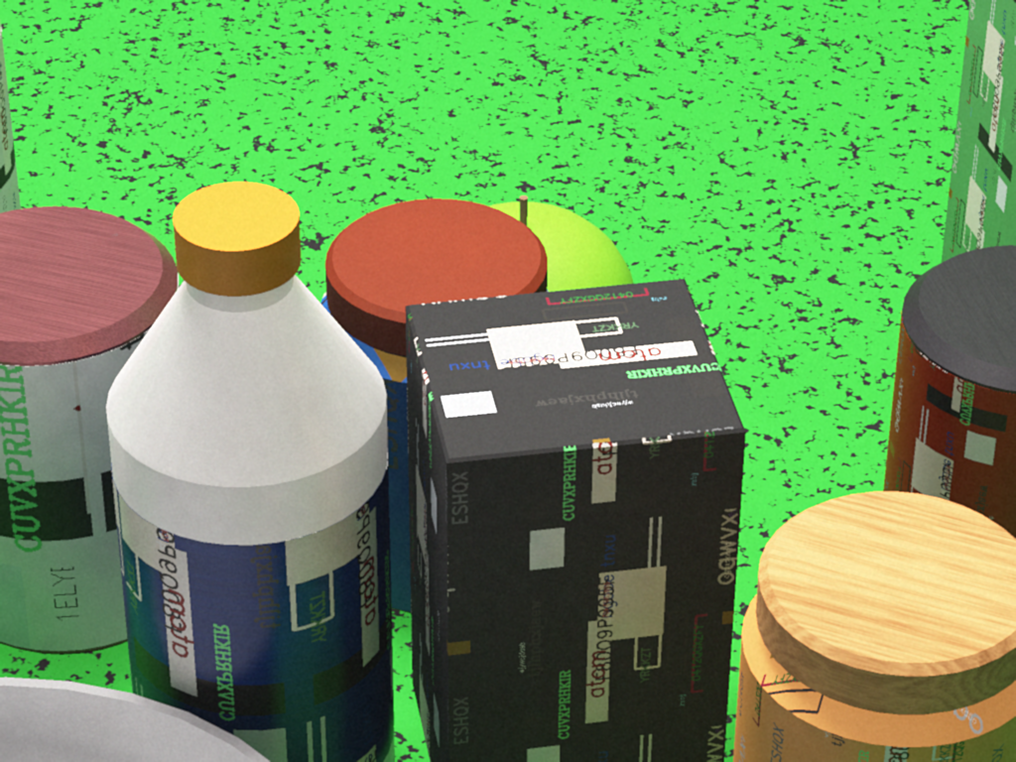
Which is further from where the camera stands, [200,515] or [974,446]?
[974,446]

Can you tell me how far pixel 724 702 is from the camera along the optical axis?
78.0 cm

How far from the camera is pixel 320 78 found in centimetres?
111.7

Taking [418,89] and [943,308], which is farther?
[418,89]

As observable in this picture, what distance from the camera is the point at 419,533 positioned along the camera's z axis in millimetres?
791

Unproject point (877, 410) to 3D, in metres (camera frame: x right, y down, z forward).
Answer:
(0.118, 0.009, 0.953)

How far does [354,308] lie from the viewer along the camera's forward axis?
2.669 ft

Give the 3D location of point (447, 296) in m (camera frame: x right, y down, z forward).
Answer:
(-0.016, -0.023, 0.813)

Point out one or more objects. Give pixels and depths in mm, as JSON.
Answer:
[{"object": "bottle", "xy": [255, 496], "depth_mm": 719}]

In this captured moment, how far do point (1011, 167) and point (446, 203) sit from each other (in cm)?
17.4

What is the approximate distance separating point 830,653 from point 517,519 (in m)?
0.12

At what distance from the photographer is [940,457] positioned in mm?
786

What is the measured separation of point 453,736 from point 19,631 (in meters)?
0.15

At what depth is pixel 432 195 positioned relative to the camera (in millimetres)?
1053

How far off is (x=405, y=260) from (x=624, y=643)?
0.437 ft

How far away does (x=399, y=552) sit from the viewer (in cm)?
85.1

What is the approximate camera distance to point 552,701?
769 mm
